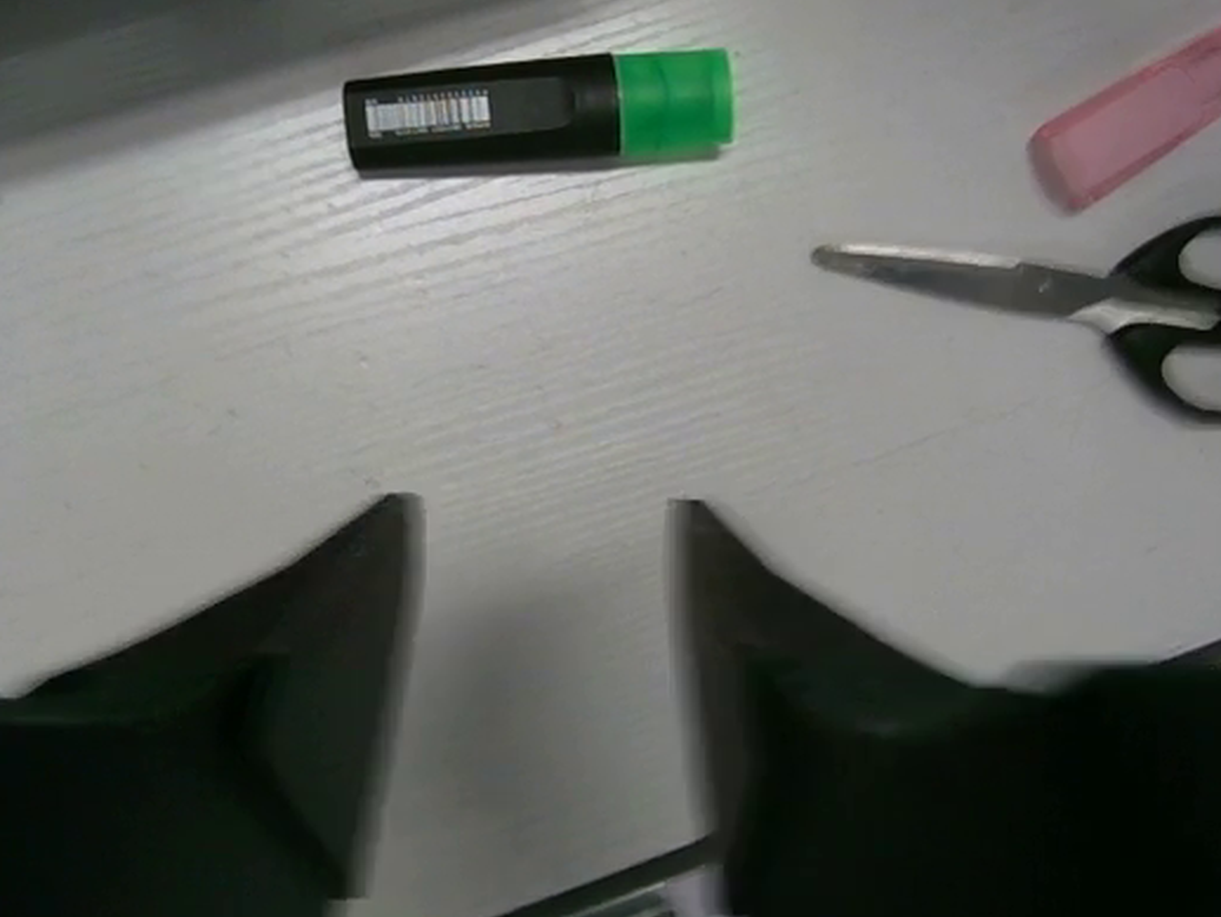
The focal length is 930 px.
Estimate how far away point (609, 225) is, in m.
0.264
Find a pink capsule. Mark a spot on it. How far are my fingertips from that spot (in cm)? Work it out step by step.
Where the fingertips would meet: at (540, 518), depth: about 14.9 cm
Pink capsule: at (1158, 107), depth: about 27.0 cm
Forward = object depth - fingertip depth = 27.0 - 14.9 = 12.1 cm
Right of the fingertips: about 17.8 cm
Down from the fingertips: about -10.7 cm
Total distance = sqrt(forward^2 + right^2 + down^2) = sqrt(12.1^2 + 17.8^2 + (-10.7)^2) = 24.0 cm
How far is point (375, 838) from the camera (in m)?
0.264
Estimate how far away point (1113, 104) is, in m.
0.268
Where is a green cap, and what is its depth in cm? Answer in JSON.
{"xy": [675, 104], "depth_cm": 24.8}
